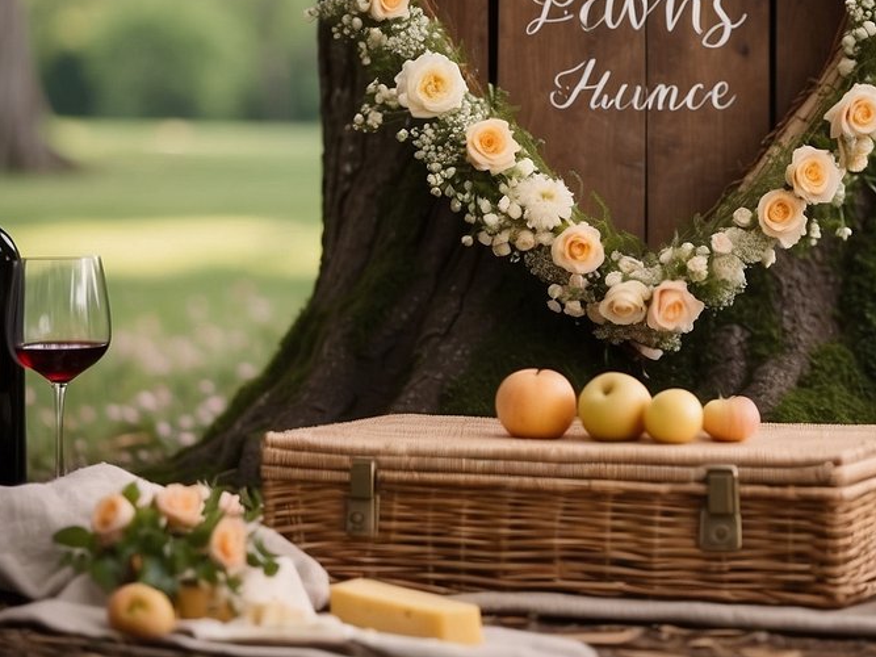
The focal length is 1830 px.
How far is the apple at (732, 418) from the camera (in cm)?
323.6
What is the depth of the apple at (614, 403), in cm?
324.4
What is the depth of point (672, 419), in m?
3.195
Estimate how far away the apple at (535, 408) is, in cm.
330.5
